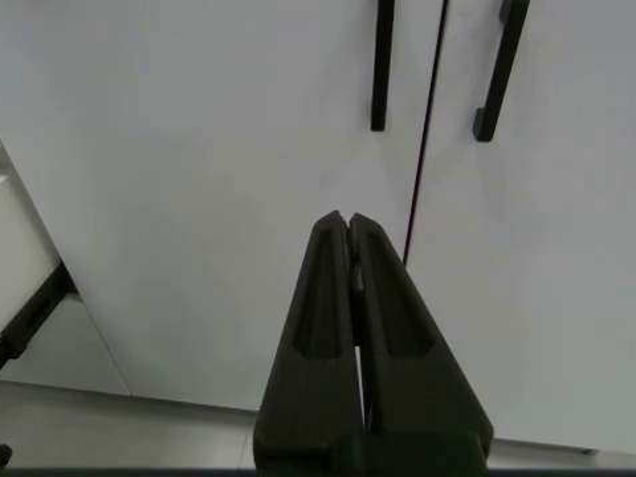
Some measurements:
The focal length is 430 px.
What depth does the camera see the white cabinet doors at <227, 158> at? Reply in plain English.
Answer: The camera depth at the white cabinet doors at <227, 158> is 0.387 m.
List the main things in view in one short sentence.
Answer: White cabinet doors with black handles, a pale floor and a dark two-fingered gripper are in view.
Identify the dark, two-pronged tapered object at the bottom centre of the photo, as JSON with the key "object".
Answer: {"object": "gripper fingers"}
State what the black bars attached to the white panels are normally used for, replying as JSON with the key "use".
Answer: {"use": "pulling the doors or drawers open and closed"}
